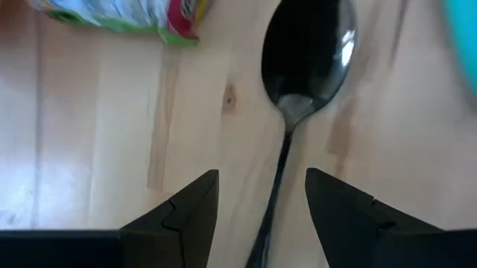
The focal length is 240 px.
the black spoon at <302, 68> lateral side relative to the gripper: right
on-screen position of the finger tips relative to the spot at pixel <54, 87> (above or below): below
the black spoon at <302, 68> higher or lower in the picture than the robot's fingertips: higher
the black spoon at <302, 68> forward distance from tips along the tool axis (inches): 1.3
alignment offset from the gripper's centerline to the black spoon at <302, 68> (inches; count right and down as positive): [0.8, -1.8]
